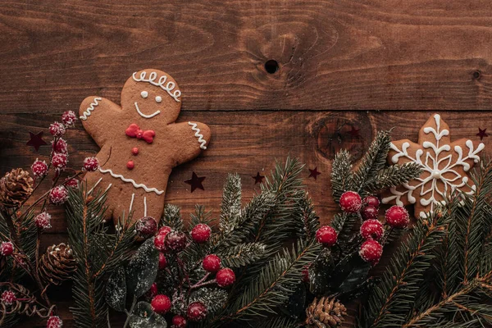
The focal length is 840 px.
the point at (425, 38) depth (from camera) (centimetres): 68.7
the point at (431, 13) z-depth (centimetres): 68.8
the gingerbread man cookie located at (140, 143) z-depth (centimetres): 65.6
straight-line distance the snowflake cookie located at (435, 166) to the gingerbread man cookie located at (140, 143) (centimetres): 23.4
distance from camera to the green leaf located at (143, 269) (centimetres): 59.7
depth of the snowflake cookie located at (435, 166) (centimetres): 67.0
